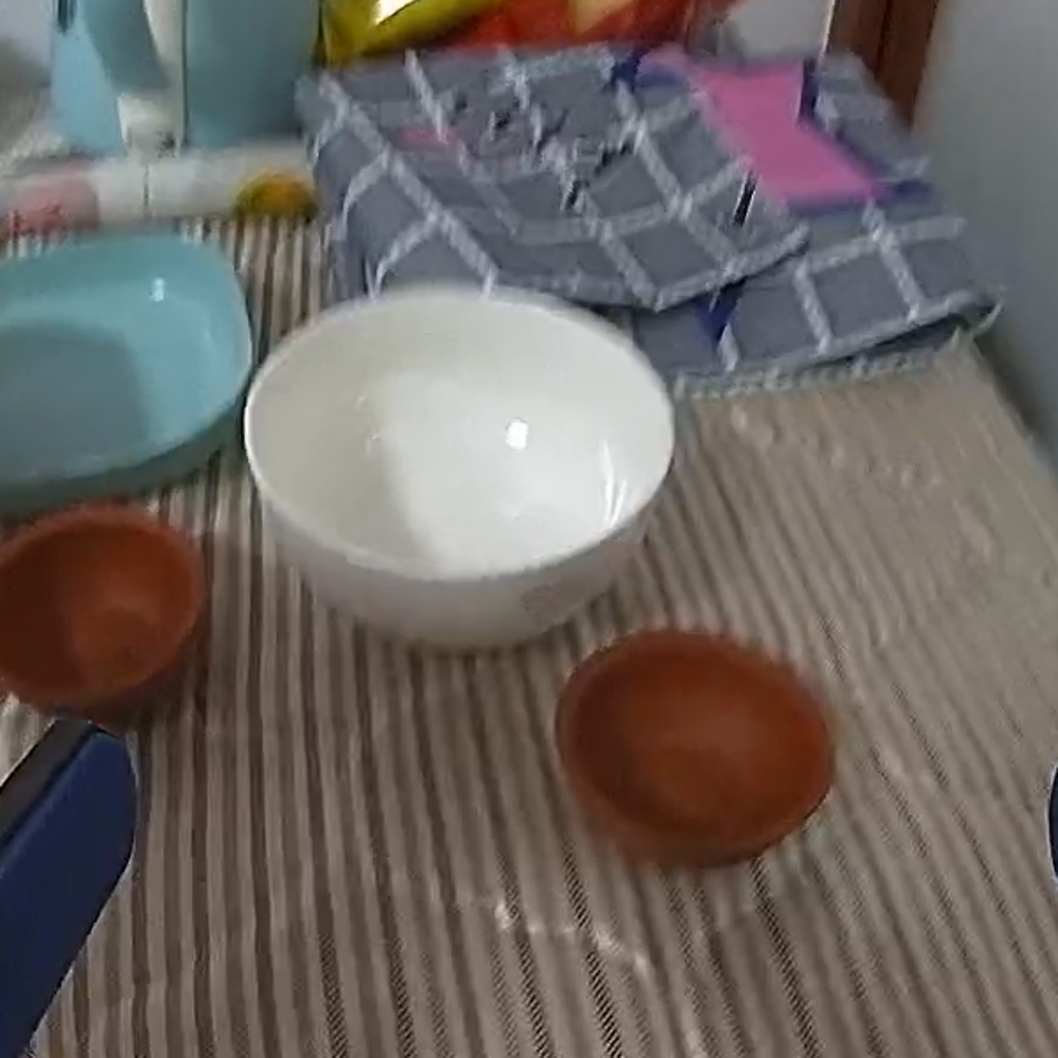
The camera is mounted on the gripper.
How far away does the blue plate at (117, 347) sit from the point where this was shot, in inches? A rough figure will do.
15
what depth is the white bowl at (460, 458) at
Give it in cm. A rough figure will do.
35
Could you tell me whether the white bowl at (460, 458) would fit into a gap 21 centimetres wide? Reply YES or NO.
YES
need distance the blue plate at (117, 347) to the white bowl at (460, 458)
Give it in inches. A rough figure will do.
6
